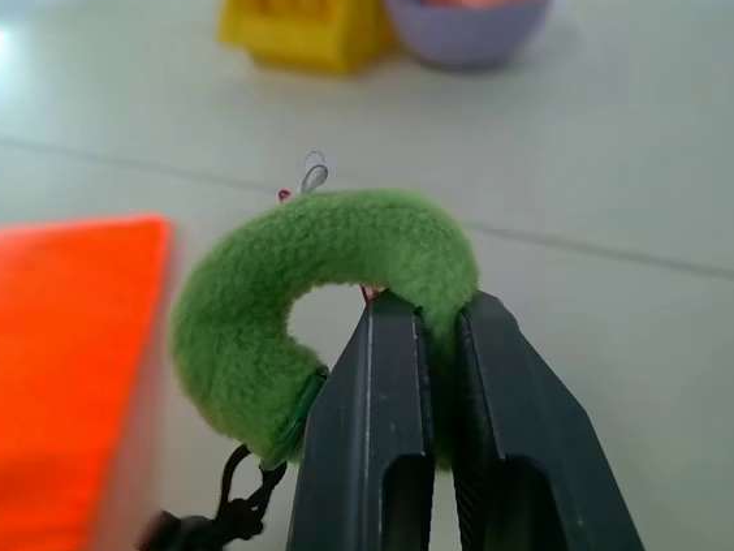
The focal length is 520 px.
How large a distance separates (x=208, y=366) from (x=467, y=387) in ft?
0.134

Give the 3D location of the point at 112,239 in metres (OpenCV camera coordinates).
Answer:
(-0.130, -0.019, 0.262)

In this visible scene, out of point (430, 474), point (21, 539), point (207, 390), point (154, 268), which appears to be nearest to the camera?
point (430, 474)

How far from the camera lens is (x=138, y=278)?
24.0 centimetres

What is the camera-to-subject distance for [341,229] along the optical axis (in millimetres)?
85

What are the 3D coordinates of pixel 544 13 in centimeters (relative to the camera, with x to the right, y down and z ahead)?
(14.0, -20.7, 40.0)

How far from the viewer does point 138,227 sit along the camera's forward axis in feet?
0.885

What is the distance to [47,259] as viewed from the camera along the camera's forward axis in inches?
10.01

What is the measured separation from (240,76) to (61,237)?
0.740 feet

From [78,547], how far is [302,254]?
13.5cm

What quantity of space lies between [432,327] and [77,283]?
0.217m

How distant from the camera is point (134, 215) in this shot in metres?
0.296

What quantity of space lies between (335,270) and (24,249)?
0.809 ft

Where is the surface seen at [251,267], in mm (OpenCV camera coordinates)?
(-19, -1, 84)

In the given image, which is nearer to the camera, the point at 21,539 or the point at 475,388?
the point at 475,388

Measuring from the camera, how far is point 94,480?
0.553ft

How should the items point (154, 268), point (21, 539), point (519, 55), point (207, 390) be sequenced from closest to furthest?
point (207, 390) < point (21, 539) < point (154, 268) < point (519, 55)

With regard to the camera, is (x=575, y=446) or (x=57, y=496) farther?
(x=57, y=496)

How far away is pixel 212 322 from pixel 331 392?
0.091ft

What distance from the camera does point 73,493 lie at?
165 mm

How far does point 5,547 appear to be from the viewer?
15.3 centimetres

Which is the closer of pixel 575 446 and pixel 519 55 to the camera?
pixel 575 446

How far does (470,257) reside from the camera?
82mm
